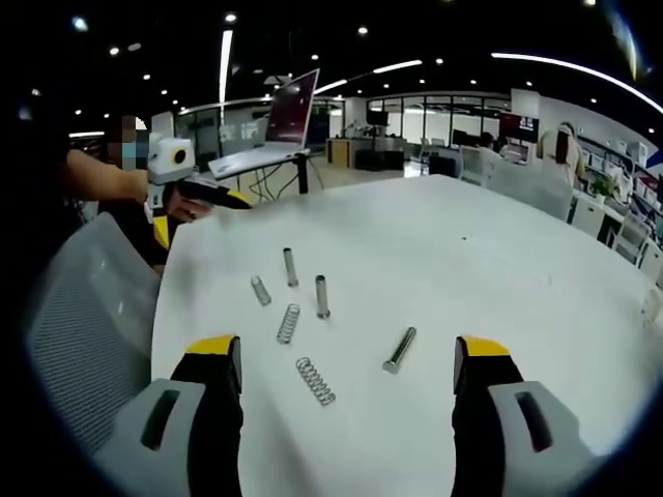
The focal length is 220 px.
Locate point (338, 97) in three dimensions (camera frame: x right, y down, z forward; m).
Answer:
(-0.063, -4.001, 5.051)

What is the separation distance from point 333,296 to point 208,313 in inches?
6.95

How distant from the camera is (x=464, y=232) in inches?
18.03

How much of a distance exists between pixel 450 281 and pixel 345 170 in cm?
471.7

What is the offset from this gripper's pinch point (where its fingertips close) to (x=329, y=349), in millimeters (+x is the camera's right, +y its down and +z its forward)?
(-15, 51, 90)

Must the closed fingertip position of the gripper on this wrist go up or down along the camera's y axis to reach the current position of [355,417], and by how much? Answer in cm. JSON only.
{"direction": "down", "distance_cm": 8.8}

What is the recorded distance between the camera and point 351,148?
456.8 cm

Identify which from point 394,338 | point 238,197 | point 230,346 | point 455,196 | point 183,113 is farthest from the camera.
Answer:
point 183,113

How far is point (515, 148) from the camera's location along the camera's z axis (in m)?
2.187

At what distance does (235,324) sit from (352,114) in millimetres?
6272

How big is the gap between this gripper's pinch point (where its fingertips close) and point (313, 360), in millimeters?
101

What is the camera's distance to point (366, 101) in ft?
17.224

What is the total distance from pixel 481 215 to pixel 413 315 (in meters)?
0.475

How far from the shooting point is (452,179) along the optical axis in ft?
3.242

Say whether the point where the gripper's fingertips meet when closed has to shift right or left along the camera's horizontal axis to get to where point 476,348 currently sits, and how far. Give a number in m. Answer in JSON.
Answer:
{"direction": "right", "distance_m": 0.061}

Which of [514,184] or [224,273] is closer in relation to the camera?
[224,273]

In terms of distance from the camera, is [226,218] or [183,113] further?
[183,113]

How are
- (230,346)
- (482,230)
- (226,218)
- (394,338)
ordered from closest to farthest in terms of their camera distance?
(230,346) → (394,338) → (482,230) → (226,218)

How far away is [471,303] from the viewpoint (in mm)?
260

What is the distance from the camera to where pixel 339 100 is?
510.3cm

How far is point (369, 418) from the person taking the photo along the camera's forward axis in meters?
0.144

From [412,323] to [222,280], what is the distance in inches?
11.46

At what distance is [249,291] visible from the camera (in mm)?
297

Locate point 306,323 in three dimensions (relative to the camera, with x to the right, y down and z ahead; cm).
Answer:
(-4.1, 9.5, 24.8)

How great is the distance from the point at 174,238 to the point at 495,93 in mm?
6169

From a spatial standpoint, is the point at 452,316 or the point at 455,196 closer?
the point at 452,316

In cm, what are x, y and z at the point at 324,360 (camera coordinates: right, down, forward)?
(-1.6, 11.9, 20.2)
